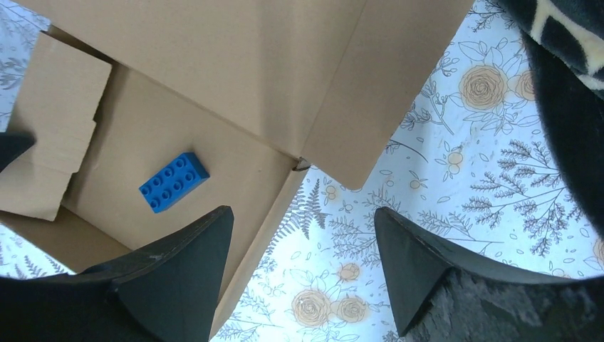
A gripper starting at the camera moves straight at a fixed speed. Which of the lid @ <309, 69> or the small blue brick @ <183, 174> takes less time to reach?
The lid
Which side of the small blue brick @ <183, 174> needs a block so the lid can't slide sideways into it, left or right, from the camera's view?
Right
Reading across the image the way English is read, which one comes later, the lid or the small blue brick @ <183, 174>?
The lid
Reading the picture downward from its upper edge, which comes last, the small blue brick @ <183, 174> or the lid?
The small blue brick
